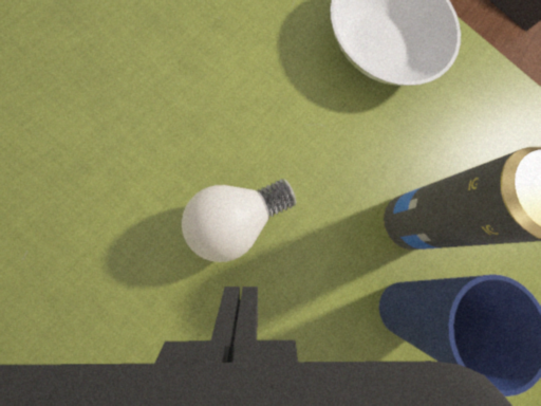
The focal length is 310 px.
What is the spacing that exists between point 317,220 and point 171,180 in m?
0.14

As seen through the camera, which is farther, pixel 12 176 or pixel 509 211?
pixel 12 176

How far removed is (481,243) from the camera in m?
0.20

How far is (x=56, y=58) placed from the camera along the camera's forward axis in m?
0.27

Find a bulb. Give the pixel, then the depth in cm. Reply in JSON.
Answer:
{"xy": [231, 218], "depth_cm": 21.2}

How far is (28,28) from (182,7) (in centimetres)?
13.7

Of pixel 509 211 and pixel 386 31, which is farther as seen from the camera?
pixel 386 31

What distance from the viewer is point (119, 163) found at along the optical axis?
0.867ft

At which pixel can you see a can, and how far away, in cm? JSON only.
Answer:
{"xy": [472, 206], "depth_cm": 18.5}

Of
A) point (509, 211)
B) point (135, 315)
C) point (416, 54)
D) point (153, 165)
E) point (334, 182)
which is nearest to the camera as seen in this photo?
point (509, 211)

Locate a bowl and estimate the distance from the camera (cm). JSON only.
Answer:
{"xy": [397, 38], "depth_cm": 32.9}

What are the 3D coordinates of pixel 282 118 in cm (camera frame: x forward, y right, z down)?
(29.6, 1.2, -8.1)

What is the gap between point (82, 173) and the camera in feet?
0.85

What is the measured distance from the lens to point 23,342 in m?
0.23

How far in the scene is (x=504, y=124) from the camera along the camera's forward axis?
334 millimetres

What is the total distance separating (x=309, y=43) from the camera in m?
0.32

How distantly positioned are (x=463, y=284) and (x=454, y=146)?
18.8 centimetres

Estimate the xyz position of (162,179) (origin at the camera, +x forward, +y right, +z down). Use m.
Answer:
(0.267, -0.094, -0.021)

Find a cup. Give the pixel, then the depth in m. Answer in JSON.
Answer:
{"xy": [480, 326], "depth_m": 0.226}

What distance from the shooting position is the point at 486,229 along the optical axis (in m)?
0.18

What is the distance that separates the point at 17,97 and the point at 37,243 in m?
0.13
